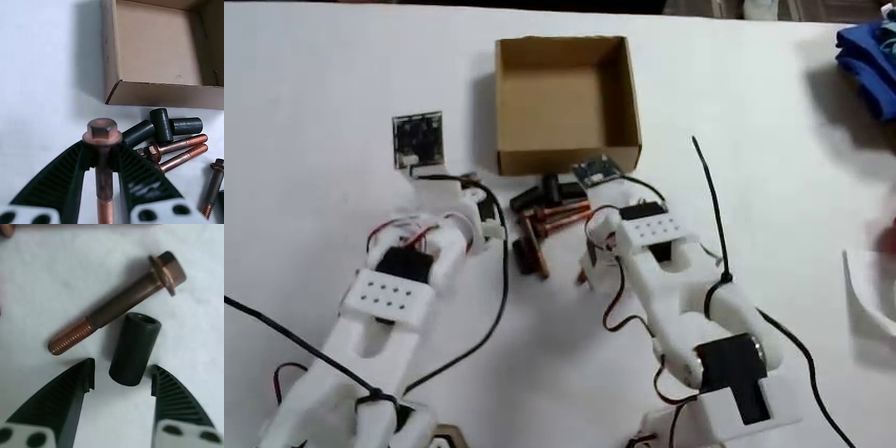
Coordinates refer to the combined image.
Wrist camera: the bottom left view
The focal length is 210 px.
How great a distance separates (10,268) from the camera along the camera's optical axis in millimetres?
113

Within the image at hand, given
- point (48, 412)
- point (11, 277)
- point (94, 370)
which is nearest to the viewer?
point (48, 412)

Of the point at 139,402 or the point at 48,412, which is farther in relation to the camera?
the point at 139,402

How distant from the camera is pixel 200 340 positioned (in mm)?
131

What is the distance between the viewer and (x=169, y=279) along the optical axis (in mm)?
101

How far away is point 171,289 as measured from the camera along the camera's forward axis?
0.341 feet

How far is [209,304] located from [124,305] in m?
0.048

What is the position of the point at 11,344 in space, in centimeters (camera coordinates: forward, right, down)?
(13.4, -6.4, 0.6)

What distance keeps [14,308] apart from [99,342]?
0.178 ft

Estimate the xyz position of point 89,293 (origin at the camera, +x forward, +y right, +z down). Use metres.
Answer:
(0.118, -0.013, -0.024)

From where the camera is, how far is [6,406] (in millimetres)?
158

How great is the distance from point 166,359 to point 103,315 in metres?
0.052

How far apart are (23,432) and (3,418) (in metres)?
0.110

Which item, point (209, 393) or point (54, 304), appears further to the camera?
point (209, 393)

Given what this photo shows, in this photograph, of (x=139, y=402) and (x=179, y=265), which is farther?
(x=139, y=402)

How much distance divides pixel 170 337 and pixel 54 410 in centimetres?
7.9

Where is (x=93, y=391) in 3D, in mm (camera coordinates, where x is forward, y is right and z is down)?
(150, -13, 39)

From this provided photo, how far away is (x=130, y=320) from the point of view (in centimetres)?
11.5

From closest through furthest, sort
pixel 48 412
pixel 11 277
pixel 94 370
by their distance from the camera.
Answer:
pixel 48 412 < pixel 11 277 < pixel 94 370

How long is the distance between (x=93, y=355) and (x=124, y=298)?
4.6 centimetres

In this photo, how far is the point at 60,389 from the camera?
104 millimetres

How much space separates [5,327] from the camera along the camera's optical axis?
129 millimetres

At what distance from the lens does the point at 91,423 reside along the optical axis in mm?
164
